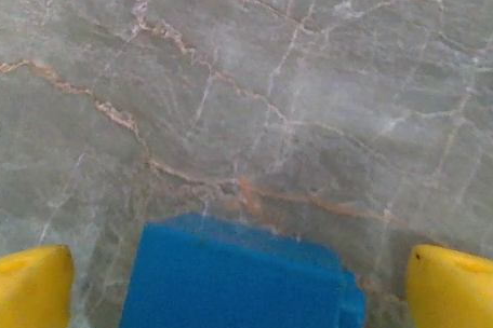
Distance from the end of the fingers to the blue lego, please. Report lengths in cm. Round it. Tell me briefly.
Answer: The distance separating the blue lego from the fingertips is 2 cm.
